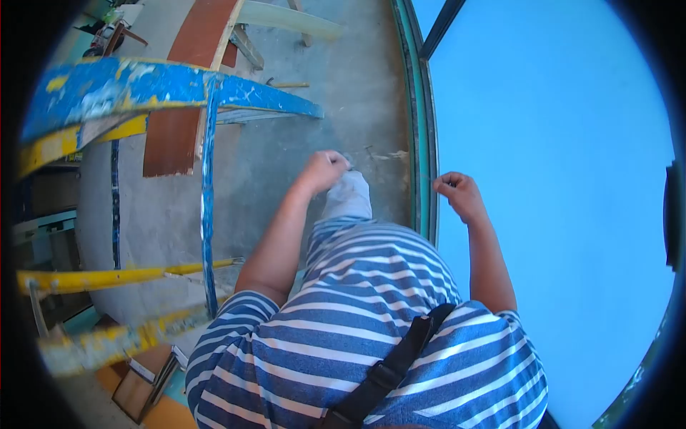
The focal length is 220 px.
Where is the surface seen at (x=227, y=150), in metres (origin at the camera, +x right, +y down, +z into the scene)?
(-0.836, -0.456, 1.310)

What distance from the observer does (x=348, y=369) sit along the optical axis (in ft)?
0.509

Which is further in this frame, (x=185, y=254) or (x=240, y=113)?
(x=185, y=254)

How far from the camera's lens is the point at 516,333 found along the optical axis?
196 mm

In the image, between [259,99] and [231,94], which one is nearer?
[231,94]

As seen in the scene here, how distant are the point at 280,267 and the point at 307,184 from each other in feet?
0.532

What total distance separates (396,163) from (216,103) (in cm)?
112.2

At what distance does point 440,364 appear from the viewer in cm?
15.2

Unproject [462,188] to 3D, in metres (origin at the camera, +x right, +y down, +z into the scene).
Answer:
(0.223, -0.054, 0.381)

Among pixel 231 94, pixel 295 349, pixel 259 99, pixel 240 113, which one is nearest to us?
pixel 295 349

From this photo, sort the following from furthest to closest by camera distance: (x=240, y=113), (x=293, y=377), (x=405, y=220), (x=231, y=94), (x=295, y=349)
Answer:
(x=405, y=220)
(x=240, y=113)
(x=231, y=94)
(x=295, y=349)
(x=293, y=377)

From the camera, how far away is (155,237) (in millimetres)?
1385

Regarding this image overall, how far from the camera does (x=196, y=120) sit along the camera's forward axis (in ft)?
1.348

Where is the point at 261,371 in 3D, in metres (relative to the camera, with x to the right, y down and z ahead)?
(-0.075, 0.135, 0.144)

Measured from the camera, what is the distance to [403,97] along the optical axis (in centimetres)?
121.0

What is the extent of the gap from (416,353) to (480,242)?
284mm

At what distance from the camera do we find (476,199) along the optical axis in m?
0.366

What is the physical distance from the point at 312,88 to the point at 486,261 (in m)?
1.334

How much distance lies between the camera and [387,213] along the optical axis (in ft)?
4.171

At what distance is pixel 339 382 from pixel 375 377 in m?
0.030

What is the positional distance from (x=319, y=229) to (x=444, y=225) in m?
0.818

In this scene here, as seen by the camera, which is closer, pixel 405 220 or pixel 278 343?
pixel 278 343

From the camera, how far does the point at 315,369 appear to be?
0.153m
